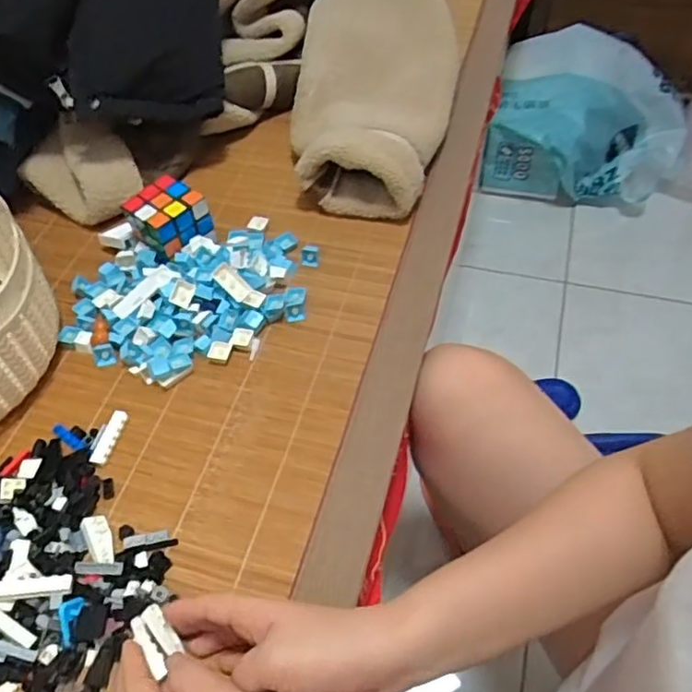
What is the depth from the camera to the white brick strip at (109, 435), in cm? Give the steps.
Edge pixels: (122, 410), (94, 464)
True size parallel to the image plane ~ 5.0 cm
Apparent size = sqrt((122 - 94)**2 + (464 - 410)**2) = 61 px
Focal length ~ 620 px
Distance from the camera = focal length * true size / apparent size = 620 * 5.0 / 61 = 50.8 cm
